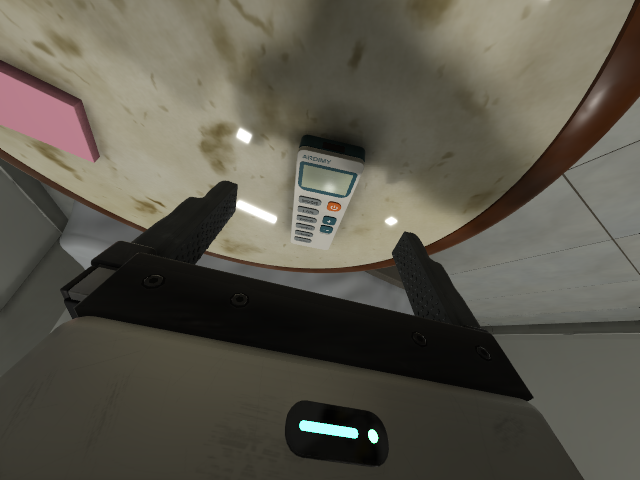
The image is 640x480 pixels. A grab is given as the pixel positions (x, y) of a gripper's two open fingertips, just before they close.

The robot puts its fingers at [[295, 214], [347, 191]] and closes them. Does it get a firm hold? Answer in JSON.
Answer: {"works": false, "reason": "too_narrow"}

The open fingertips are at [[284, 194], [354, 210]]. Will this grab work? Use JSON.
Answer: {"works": true}

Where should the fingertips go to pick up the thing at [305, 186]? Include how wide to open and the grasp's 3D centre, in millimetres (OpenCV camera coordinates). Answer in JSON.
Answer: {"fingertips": [[284, 196], [352, 211]], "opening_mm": 77, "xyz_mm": [-1, -40, 254]}

